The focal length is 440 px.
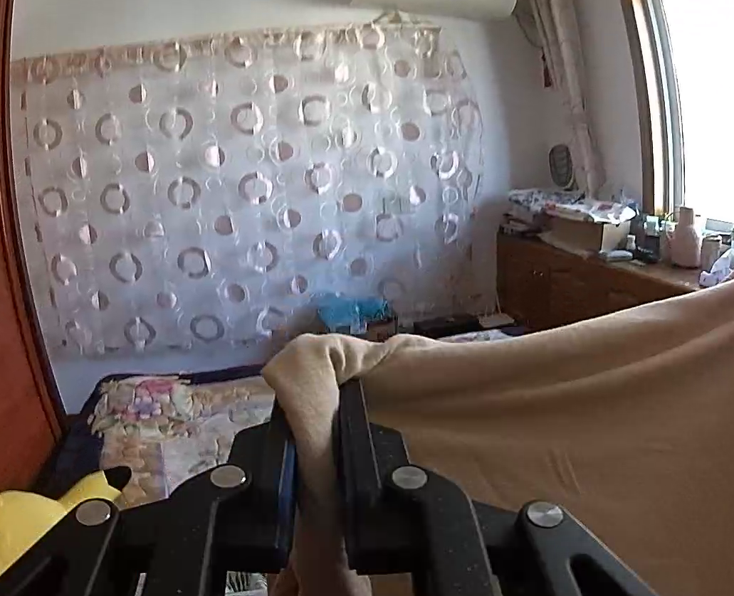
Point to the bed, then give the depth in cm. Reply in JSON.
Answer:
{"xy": [161, 413], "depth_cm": 106.8}

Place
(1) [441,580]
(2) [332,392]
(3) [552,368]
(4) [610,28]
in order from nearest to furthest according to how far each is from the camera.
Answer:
(1) [441,580]
(2) [332,392]
(3) [552,368]
(4) [610,28]

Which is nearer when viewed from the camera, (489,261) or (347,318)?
(347,318)

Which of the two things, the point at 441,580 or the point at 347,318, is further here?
the point at 347,318

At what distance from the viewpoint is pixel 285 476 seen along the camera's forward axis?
80 mm

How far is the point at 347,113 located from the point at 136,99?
94.0cm

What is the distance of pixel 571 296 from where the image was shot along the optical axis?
1.777 m

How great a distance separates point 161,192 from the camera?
66.54 inches

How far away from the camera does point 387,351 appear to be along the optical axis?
0.133 metres

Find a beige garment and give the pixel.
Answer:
(616, 434)

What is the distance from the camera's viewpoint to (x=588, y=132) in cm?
185.0

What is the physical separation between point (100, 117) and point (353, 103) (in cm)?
113.2

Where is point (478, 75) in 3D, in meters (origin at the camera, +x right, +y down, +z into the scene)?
(0.591, -1.123, 1.987)

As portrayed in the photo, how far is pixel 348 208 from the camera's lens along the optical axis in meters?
1.982

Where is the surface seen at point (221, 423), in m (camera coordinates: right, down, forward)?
(-0.375, 0.333, 1.076)

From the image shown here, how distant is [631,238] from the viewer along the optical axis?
162.5 centimetres

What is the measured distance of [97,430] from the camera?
0.943 meters

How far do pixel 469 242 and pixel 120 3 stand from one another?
204.4 cm

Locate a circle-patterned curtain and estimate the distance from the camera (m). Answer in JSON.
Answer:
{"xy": [245, 177], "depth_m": 1.800}

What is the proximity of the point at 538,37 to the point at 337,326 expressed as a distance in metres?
1.852
